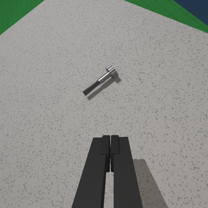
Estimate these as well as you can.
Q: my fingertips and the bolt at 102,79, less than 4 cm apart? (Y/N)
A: N
